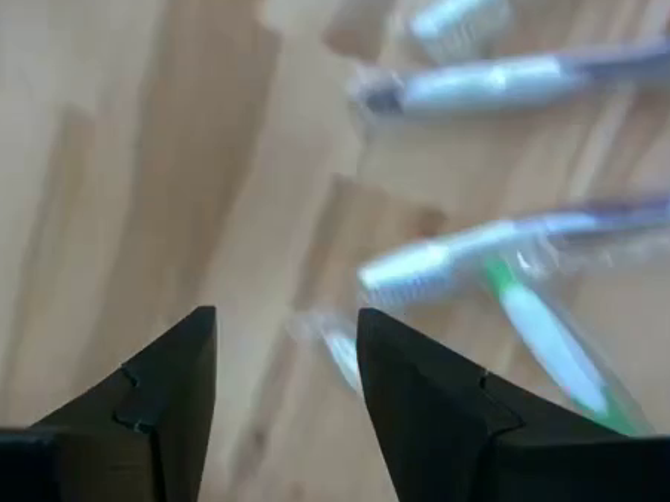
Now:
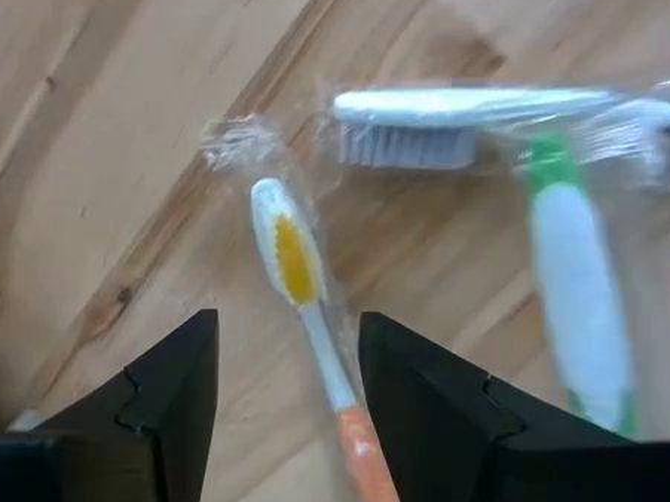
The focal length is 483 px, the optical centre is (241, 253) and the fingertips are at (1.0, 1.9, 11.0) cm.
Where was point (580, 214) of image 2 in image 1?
[530, 302]
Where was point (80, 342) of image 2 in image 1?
[238, 481]
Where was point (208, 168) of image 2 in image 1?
[292, 341]
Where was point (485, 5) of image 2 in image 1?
[422, 190]
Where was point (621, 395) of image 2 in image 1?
[611, 402]
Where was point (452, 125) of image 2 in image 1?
[437, 266]
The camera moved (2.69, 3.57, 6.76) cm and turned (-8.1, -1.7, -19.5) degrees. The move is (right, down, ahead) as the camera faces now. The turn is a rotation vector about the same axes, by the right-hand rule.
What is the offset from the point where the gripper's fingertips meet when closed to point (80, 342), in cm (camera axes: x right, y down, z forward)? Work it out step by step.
In image 1: (238, 481)
Lens distortion: small
With the camera's turn undone = (238, 481) rotated by (8.1, 1.7, 19.5) degrees = (191, 392)
Parallax in x = 191 − 80 = 111 px
Pixels from centre = 191 − 241 = -50 px
Depth = (focal length × move right − pixels from centre × move ahead) / parallax = (483 × 2.69 − (-50) × 6.76) / 111 = (1299.27 − (-338)) / 111 = 1637.27 / 111 = 14.8 cm
Right of the camera = (x − centre x) × depth / focal length = (80 − 241) × 14.8 / 483 = -4.9 cm
Down from the camera = (y − centre y) × depth / focal length = (342 − 253) × 14.8 / 483 = 2.7 cm
From the fingertips = (right, down, depth) − fingertips = (-4.9, 2.7, 14.8) − (1.0, 1.9, 11.0) = (-5.9, 0.8, 3.8) cm
Is that point where the fingertips would close? no
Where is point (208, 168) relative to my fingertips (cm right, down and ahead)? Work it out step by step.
In image 1: (292, 341)
Lens distortion: small
With the camera's turn undone = (292, 341) rotated by (8.1, 1.7, 19.5) degrees = (285, 287)
Parallax in y = 287 − 168 = 119 px
Pixels from centre = 287 − 253 = 34 px
Depth = (focal length × move down − pixels from centre × move ahead) / parallax = (483 × 3.57 − 34 × 6.76) / 119 = (1724.31 − 229.84) / 119 = 1494.47 / 119 = 12.6 cm
Right of the camera = (x − centre x) × depth / focal length = (208 − 241) × 12.6 / 483 = -0.9 cm
Down from the camera = (y − centre y) × depth / focal length = (168 − 253) × 12.6 / 483 = -2.2 cm
From the fingertips = (right, down, depth) − fingertips = (-0.9, -2.2, 12.6) − (1.0, 1.9, 11.0) = (-1.9, -4.1, 1.6) cm
Is that point where the fingertips would close? no
